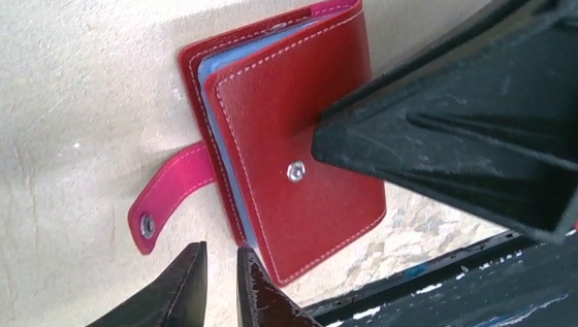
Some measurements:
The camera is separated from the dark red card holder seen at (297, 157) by 17.7 centimeters.
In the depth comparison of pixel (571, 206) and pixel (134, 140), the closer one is pixel (571, 206).
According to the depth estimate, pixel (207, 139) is 18.5 centimeters from the camera.
